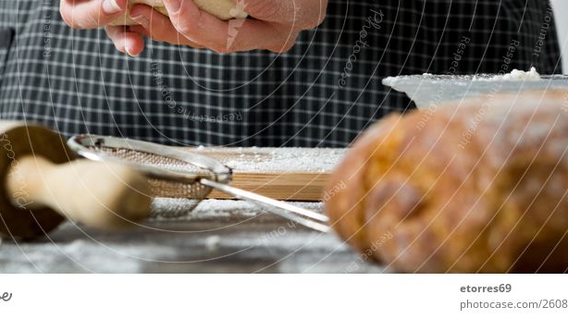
- range to the metal sieve (m): 0.64
- nearest to cam (the wooden board|pixel (484, 194)): pixel (484, 194)
- depth to pixel (275, 68) (m): 0.98
- which nearer pixel (456, 123) or pixel (513, 51): pixel (456, 123)
- est. distance the metal sieve at (184, 176) to pixel (513, 51) (m): 0.47
